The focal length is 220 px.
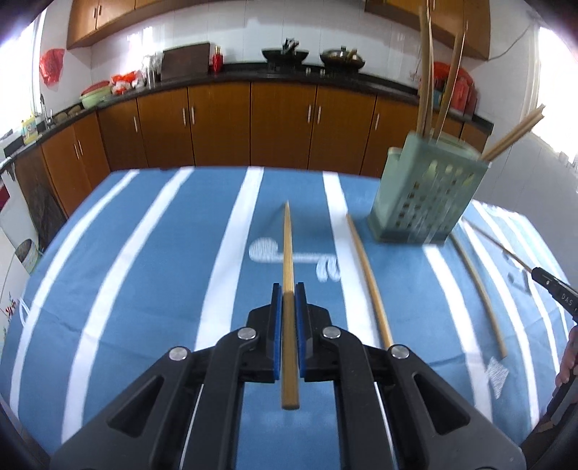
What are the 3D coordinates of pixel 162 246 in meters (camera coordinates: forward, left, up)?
(0.238, 0.152, -0.013)

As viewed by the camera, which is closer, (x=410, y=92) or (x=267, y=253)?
(x=267, y=253)

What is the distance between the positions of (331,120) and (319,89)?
0.710ft

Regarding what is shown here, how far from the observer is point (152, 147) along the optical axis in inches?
48.54

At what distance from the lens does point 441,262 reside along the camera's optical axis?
253 millimetres

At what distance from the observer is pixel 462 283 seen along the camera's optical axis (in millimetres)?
225

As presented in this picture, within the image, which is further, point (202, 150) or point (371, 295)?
point (202, 150)

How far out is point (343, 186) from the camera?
0.365m

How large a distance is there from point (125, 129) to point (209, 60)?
850 millimetres

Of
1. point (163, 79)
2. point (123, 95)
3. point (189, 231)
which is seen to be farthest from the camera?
point (163, 79)

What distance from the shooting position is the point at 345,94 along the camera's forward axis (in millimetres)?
1109

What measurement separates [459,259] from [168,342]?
381 mm

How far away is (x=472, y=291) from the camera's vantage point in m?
0.216

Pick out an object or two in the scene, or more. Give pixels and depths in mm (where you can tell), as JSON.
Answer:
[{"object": "pale green perforated utensil holder", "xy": [427, 192], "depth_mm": 216}, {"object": "blue striped tablecloth", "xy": [162, 253], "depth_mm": 229}, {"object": "wooden chopstick", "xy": [289, 246]}]

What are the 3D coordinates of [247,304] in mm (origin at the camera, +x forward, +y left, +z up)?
(197, 38, -63)

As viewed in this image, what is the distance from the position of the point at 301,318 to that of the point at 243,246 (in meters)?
0.176

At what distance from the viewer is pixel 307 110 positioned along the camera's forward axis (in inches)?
46.46

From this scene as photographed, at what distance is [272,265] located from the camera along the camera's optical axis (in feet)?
0.766
